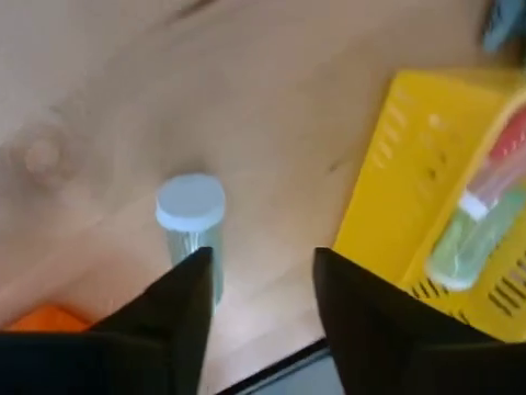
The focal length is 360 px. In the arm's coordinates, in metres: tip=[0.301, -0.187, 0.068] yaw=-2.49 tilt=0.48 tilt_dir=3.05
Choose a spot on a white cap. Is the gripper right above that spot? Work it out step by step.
White cap: pixel (192, 193)
Spot straight below the gripper: (195, 155)
Error right in the picture ≈ -0.007 m
Error up in the picture ≈ -0.009 m
Picture right, in the arm's axes = (cos(yaw), sin(yaw)) = (cos(-2.49), sin(-2.49)) = (-0.795, -0.606)
Picture up, in the arm's axes = (-sin(yaw), cos(yaw)) = (0.606, -0.795)
Move = error right × picture right + error up × picture up = -0.007 × (-0.795, -0.606) + (-0.009) × (0.606, -0.795) = (0.000, 0.011) m
New position = tip + move = (0.301, -0.187) + (0.000, 0.011) = (0.301, -0.176) m
Length of the move = √(0.000² + 0.011²) = 0.011 m
Lined up (within 0.02 m)? 0.011 < 0.02, so yes
